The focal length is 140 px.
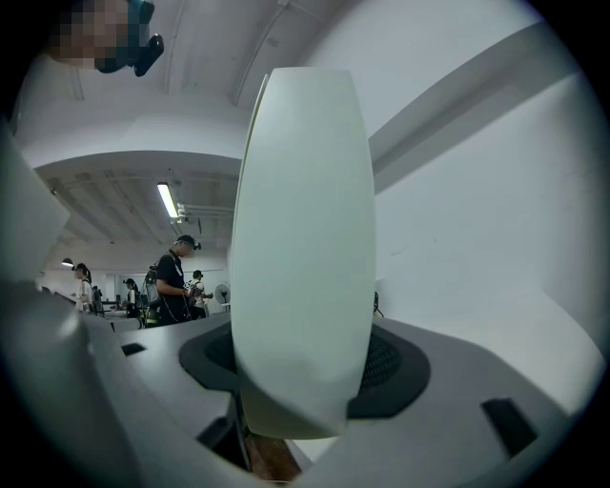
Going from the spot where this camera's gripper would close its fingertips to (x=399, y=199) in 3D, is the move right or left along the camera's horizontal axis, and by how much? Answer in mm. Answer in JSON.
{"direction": "right", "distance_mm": 411}

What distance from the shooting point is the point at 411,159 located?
47.6cm

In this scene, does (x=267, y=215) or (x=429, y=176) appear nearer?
(x=267, y=215)

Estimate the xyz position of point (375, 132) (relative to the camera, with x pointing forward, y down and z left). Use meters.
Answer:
(0.446, -0.427, -0.269)

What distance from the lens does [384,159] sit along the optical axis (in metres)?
0.577

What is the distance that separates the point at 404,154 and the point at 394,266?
493 mm

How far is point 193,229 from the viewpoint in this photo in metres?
3.361

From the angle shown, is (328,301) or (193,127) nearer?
(328,301)

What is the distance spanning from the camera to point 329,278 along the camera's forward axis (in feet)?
0.198

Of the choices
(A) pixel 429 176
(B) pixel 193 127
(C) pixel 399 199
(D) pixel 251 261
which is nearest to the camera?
(D) pixel 251 261

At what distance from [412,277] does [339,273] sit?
24.67 inches

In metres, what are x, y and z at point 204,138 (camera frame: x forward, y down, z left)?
(0.984, -0.944, 0.926)

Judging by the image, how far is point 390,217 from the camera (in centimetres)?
58.3

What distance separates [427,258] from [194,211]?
3.644 metres

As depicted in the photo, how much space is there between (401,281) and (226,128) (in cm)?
192.3

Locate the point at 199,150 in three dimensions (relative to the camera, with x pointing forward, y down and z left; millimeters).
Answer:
(936, -782, 902)

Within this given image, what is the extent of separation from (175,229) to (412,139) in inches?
183.72

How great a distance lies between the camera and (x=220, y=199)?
293.3 cm

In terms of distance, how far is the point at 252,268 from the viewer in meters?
0.058

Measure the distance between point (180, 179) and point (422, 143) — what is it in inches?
131.39

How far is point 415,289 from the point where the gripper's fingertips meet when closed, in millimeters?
612

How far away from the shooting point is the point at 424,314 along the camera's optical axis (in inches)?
17.59

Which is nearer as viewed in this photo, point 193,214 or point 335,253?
point 335,253

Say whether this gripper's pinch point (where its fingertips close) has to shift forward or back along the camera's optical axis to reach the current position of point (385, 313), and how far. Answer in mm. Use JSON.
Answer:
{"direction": "forward", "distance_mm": 483}

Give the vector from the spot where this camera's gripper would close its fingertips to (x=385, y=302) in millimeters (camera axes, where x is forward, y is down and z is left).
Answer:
(490, 233, -382)

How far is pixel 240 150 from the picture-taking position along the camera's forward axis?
1.164 meters

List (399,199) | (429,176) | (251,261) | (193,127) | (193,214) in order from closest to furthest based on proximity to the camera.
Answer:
(251,261), (429,176), (399,199), (193,127), (193,214)
